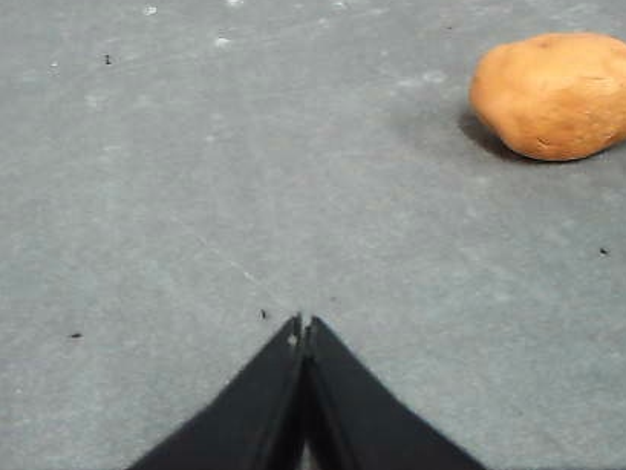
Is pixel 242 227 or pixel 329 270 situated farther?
pixel 242 227

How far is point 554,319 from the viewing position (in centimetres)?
26.9

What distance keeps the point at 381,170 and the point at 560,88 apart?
0.091m

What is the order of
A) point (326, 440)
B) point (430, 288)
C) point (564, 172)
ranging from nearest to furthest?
point (326, 440)
point (430, 288)
point (564, 172)

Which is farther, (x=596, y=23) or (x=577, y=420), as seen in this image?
(x=596, y=23)

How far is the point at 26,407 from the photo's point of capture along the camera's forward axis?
0.242 metres

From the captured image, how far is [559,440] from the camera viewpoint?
22.9cm

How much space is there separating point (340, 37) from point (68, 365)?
30.1 cm

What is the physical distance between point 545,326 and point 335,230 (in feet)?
0.317

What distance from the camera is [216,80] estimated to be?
0.424 metres

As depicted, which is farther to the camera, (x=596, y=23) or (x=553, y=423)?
(x=596, y=23)

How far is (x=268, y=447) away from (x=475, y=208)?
249 millimetres

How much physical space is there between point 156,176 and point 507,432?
0.205m

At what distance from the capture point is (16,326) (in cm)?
27.1

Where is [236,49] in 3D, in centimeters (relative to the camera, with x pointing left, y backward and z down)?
(5.1, -45.7, -12.4)

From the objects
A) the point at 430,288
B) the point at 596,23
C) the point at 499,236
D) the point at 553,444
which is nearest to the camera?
the point at 553,444

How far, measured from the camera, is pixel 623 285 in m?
0.282

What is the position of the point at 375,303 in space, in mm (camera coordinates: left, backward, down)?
(-25, -276, 27)

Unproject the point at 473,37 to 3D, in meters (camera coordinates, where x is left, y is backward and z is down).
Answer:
(-0.108, -0.465, -0.133)

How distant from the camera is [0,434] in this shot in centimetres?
23.5

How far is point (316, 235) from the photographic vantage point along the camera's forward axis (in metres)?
0.309

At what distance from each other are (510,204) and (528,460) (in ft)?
0.438

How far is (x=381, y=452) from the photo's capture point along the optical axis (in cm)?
8.4
